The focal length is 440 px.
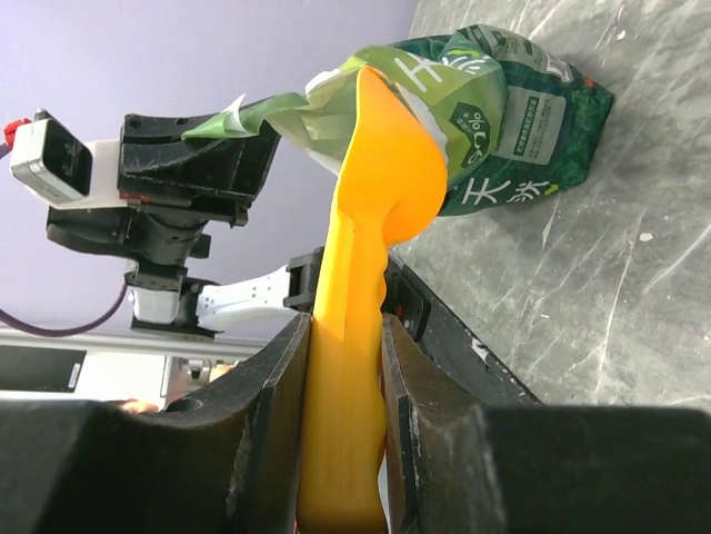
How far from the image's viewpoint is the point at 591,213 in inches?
11.56

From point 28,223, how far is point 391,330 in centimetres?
84.3

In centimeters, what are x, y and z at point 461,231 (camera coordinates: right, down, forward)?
(10.5, -3.6, 47.2)

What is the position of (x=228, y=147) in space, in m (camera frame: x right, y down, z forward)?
(-0.098, -0.085, 0.315)

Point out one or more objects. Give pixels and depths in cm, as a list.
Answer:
- bag (511, 111): 29.2 cm
- scoop (383, 167): 17.6 cm

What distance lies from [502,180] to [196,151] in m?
0.218

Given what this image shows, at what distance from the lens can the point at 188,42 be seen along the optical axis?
70.8cm

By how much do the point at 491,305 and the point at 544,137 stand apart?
16.2 cm

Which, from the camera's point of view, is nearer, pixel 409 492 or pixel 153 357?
pixel 409 492

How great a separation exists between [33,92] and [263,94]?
13.97 inches

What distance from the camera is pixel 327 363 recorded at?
120 millimetres

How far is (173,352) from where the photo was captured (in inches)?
32.46

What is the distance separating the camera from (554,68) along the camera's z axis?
0.294m

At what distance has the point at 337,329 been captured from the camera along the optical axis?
0.128 meters

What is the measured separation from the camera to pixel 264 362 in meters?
0.096

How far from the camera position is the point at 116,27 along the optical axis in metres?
0.679

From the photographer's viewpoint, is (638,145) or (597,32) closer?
(638,145)

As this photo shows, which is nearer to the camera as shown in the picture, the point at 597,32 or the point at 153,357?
the point at 597,32
